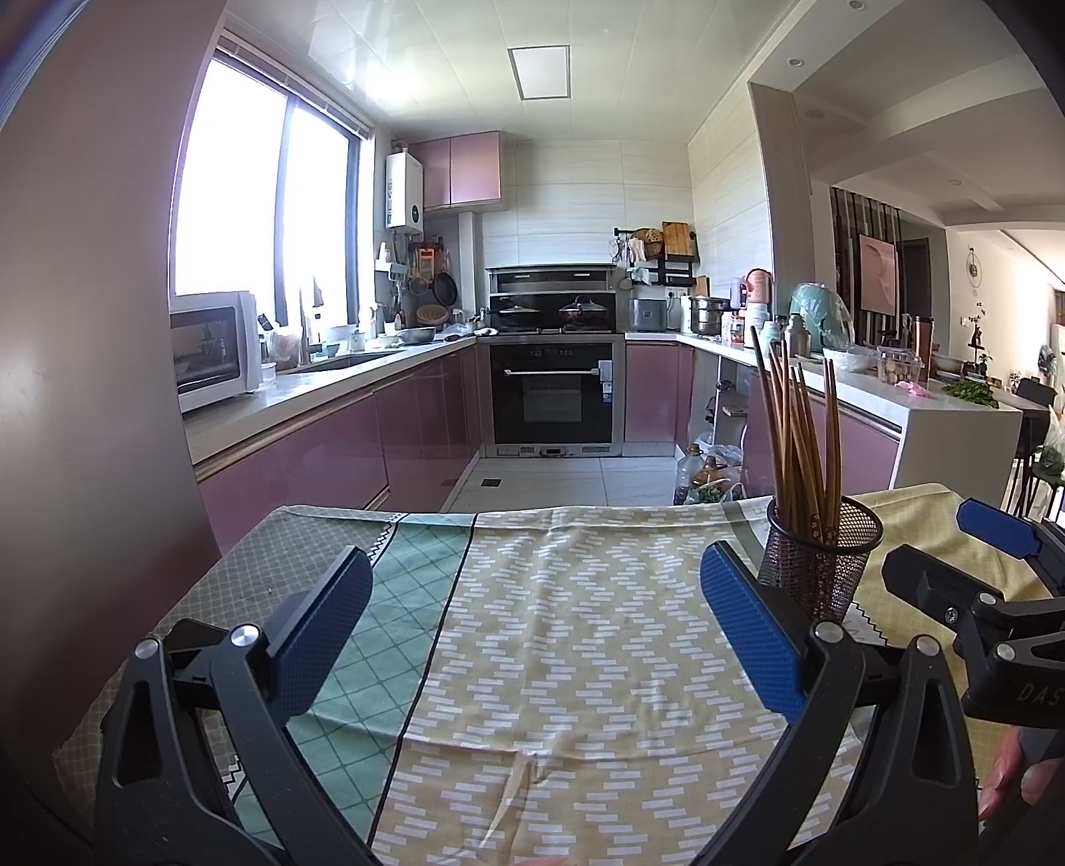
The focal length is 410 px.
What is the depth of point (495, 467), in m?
2.517
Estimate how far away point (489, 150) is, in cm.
234.8
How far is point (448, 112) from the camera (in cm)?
196.7
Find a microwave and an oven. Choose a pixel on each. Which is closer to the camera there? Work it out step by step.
Microwave: pixel (212, 326), depth: about 66.8 cm
Oven: pixel (552, 392), depth: about 253.2 cm
Compare the depths: 66.8 < 253.2
Closer: microwave
